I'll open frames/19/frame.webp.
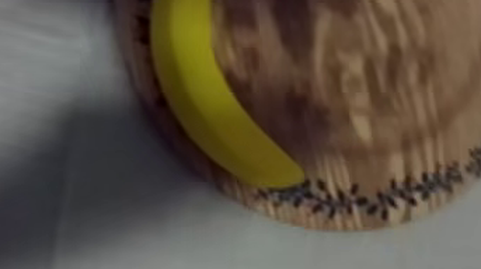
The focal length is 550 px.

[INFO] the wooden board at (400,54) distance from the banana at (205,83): 0.138 m
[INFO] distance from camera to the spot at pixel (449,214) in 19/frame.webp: 0.363 m
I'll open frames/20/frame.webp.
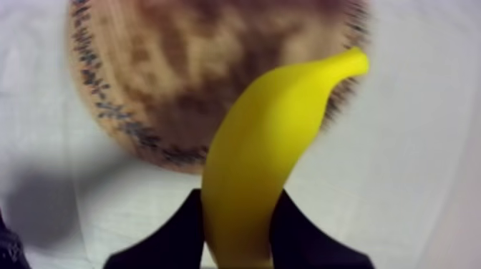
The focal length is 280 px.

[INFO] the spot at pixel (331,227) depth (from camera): 0.329 m
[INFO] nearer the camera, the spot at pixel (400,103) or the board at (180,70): the board at (180,70)
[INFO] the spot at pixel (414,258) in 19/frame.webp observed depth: 0.362 m
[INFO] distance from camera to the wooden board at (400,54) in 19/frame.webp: 0.338 m
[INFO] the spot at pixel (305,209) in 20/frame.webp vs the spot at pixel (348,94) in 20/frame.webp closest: the spot at pixel (348,94) in 20/frame.webp
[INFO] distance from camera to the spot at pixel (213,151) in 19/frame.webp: 0.286 m
